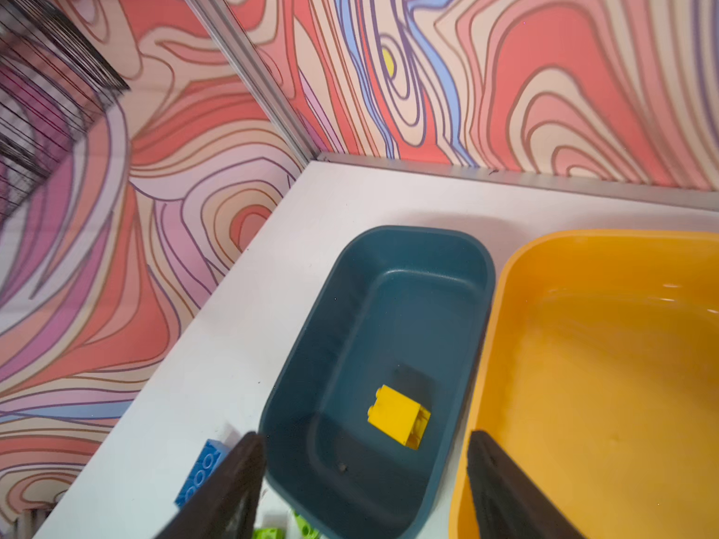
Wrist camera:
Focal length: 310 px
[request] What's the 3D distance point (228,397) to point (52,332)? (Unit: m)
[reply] approximately 0.29 m
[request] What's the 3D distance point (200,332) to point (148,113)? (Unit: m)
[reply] approximately 0.32 m
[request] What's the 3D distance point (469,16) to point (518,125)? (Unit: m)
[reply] approximately 0.12 m
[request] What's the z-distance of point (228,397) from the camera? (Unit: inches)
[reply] approximately 16 in
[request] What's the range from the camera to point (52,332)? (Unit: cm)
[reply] approximately 46 cm
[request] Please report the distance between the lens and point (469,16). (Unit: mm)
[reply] approximately 299 mm
